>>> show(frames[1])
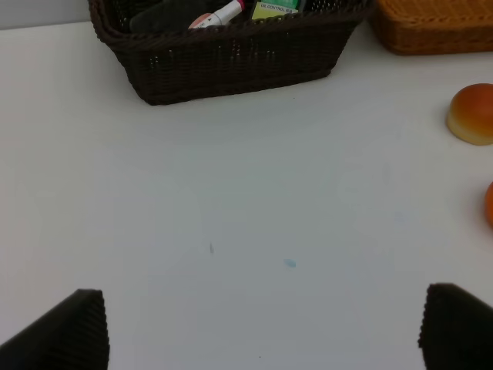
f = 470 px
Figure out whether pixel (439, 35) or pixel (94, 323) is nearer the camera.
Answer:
pixel (94, 323)
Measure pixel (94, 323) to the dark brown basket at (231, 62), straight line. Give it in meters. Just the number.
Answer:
0.434
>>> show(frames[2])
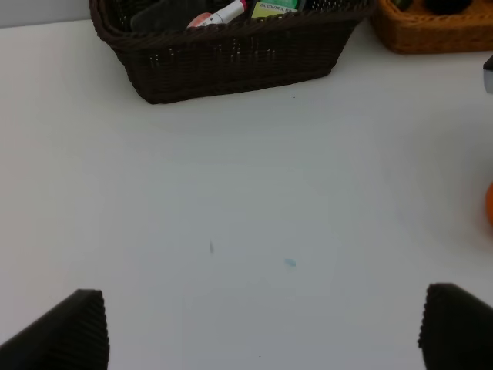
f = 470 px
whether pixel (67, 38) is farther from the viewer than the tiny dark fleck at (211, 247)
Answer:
yes
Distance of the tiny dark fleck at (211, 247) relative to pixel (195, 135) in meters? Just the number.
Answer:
0.141
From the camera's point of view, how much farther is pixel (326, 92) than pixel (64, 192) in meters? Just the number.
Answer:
0.114
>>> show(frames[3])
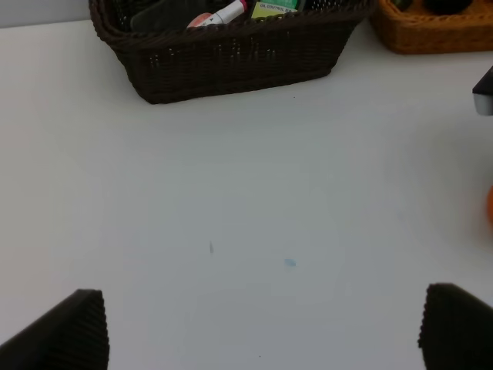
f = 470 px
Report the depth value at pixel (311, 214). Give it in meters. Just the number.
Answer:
0.457
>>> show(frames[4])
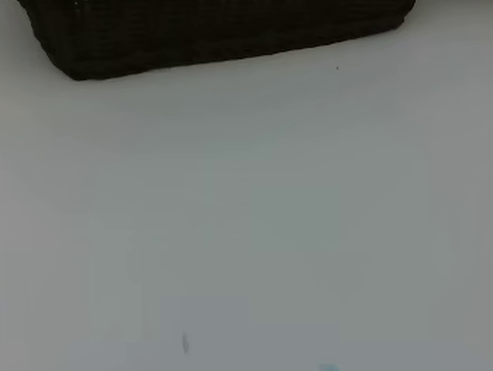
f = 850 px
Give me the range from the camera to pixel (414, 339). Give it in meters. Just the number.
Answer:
0.432
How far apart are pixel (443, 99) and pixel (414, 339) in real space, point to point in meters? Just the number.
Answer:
0.181
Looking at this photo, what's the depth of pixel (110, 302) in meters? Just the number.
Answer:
0.436
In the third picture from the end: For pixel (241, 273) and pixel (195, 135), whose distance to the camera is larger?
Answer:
pixel (195, 135)
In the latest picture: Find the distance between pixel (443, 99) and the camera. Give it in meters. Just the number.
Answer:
0.548
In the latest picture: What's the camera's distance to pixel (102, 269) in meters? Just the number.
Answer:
0.449
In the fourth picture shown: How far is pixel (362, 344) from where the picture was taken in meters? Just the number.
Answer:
0.428
